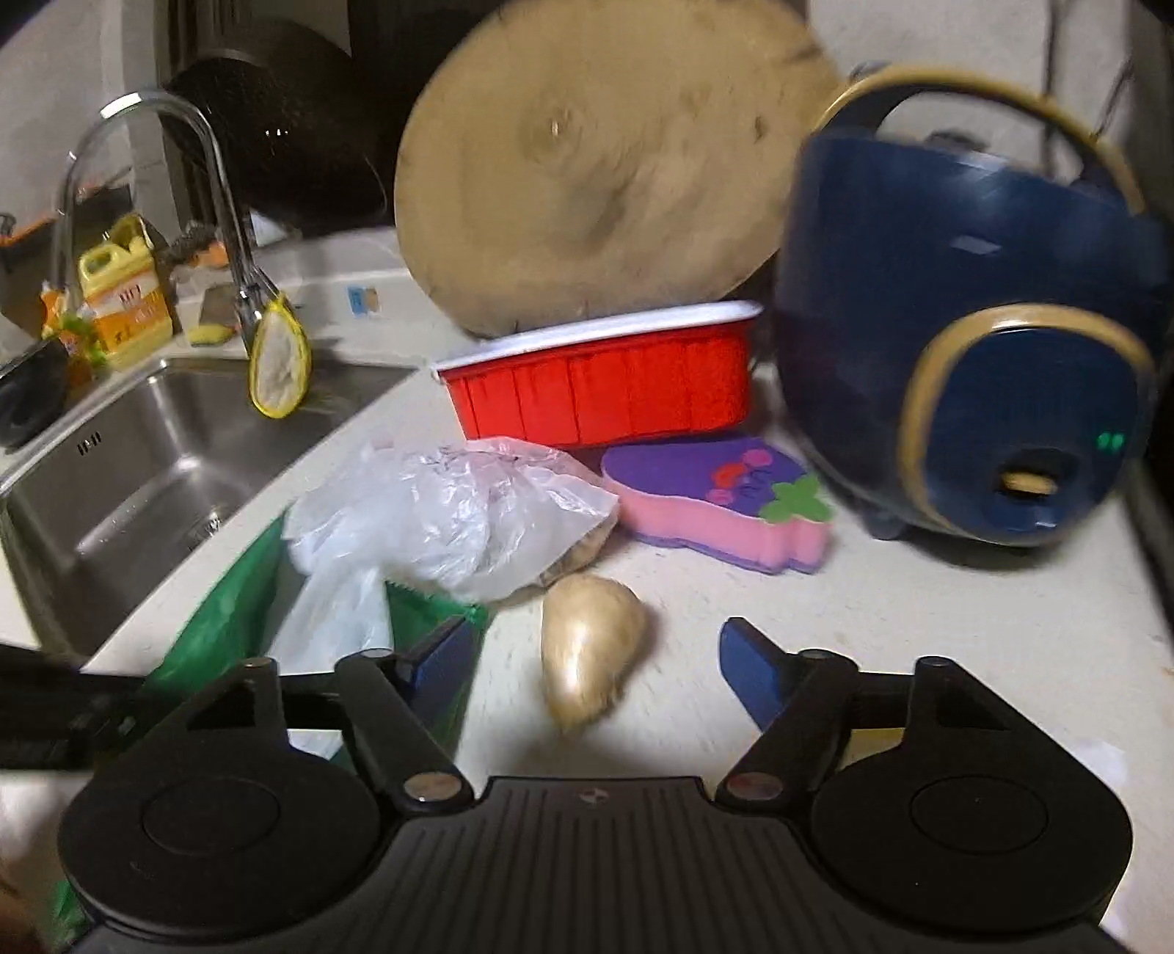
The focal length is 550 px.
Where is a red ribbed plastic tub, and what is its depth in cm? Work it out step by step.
Pixel: (602, 381)
Endpoints: (450, 401), (751, 362)
Apparent size = √((751 - 450)² + (401 - 362)²) = 304 px
Actual size ≈ 15.3 cm
Distance from the camera = focal length × actual size / apparent size = 550 × 15.3 / 304 = 27.7 cm
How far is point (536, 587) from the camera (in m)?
0.24
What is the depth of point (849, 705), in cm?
7.5
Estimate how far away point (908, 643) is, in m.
0.20
